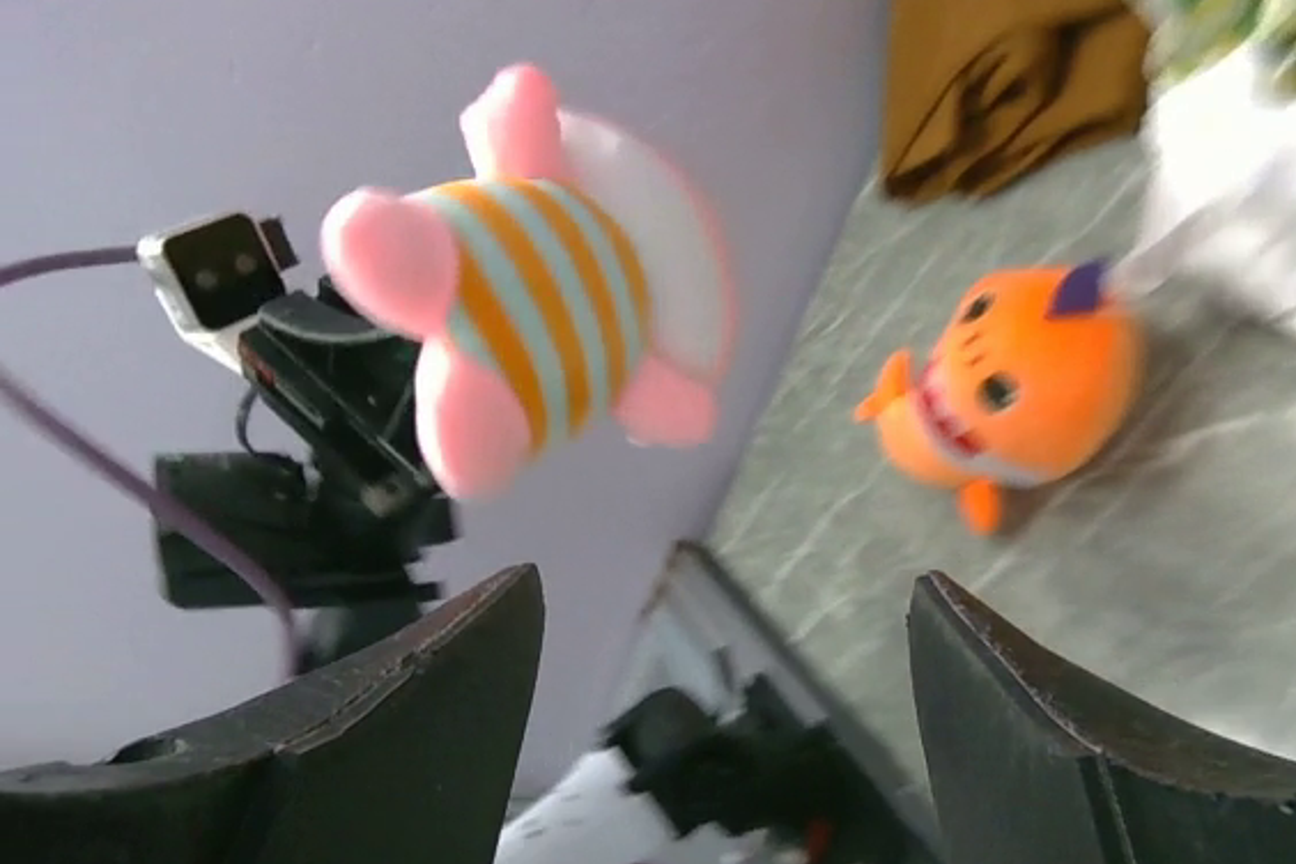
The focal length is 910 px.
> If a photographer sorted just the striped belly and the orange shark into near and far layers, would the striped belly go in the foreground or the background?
the foreground
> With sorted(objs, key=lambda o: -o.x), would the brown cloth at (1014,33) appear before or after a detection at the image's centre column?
before
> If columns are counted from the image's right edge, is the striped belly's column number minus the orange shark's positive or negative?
positive
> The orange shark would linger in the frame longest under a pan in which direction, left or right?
right
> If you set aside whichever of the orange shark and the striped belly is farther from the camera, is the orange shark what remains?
no
